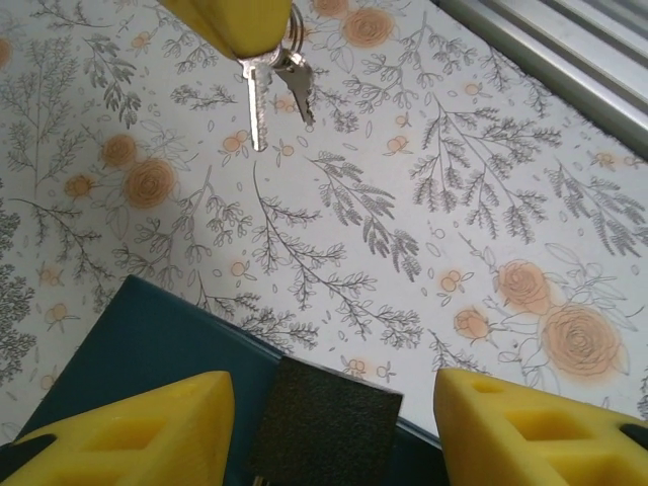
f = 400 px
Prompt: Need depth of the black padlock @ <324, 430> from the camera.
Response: 9.2 centimeters

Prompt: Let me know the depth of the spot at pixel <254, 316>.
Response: 24.2 centimeters

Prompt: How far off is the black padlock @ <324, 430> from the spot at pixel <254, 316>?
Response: 15.7 centimeters

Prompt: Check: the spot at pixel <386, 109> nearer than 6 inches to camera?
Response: No

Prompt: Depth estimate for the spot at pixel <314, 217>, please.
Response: 25.8 centimeters

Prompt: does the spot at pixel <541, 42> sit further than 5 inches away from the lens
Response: Yes

